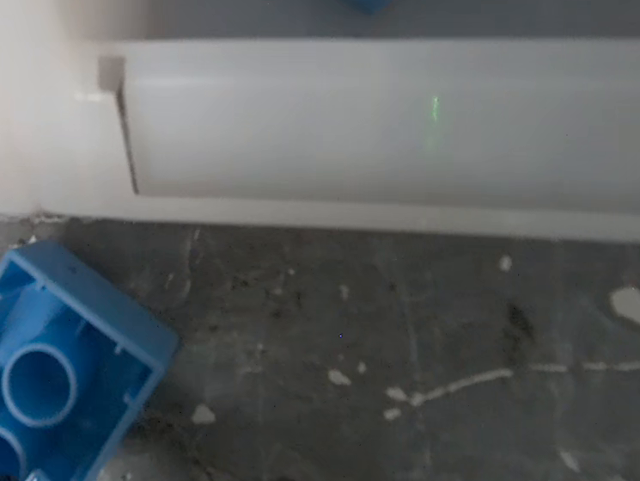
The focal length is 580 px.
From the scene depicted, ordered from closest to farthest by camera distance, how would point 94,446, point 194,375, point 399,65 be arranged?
point 399,65 < point 94,446 < point 194,375

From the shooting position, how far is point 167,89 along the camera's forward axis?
63 millimetres

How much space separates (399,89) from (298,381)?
0.065m

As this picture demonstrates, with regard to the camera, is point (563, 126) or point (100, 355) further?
point (100, 355)

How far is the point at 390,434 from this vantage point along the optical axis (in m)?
0.119

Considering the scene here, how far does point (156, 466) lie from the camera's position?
0.379 feet

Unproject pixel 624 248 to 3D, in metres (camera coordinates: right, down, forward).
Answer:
(0.049, 0.000, 0.120)

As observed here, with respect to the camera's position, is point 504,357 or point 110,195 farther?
point 504,357

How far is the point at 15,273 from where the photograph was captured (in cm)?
9.0

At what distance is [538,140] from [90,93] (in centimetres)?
5.1

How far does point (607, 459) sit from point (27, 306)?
0.104m

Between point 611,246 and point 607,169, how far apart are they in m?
0.045

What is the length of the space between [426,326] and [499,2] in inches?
2.19

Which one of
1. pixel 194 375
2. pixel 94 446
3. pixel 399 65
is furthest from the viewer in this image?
pixel 194 375

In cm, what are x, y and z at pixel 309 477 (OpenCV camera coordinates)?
(-0.4, 4.2, 11.9)

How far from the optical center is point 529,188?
0.080m

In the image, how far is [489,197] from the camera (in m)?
0.080

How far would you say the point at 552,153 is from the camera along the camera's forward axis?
0.076 meters

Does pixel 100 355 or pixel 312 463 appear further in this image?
pixel 312 463

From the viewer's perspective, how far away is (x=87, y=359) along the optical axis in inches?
3.69

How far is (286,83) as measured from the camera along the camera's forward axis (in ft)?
0.214

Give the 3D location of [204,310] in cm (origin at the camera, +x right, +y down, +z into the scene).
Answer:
(-2.3, 1.3, 11.3)
